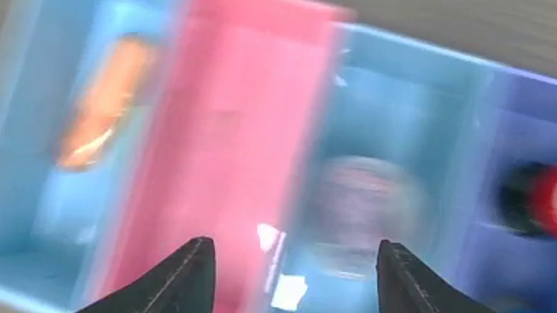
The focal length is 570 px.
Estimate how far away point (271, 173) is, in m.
0.327
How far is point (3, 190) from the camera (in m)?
0.298
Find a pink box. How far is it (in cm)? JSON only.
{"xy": [221, 158], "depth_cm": 32.9}
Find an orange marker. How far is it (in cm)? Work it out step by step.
Pixel: (107, 97)
Endpoints: (70, 168), (138, 39)
Apparent size = sqrt((138 - 70)**2 + (168 - 39)**2) = 146 px
Real size ~ 8.3 cm
Depth = focal length * real size / apparent size = 570 * 8.3 / 146 = 32.4 cm
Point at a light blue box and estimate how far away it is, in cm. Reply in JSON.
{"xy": [29, 221], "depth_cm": 32.7}
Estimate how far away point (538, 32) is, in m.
0.321
